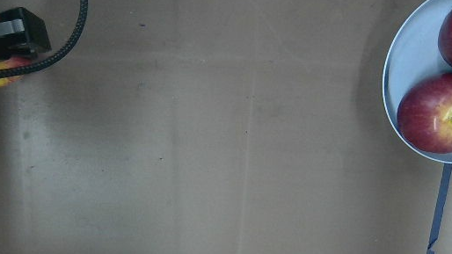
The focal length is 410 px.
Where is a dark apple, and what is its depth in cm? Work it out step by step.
Location: (443, 113)
Endpoints: (443, 74), (443, 152)
Apparent span = 152 - 74 = 78 px
Physical span ≈ 7.5 cm
Distance = focal length * physical span / apparent span = 410 * 7.5 / 78 = 39.4 cm
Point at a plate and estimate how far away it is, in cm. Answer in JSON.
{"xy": [413, 59], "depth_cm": 42.8}
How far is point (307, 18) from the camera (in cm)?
42.4
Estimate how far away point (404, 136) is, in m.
0.423
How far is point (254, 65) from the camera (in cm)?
43.5
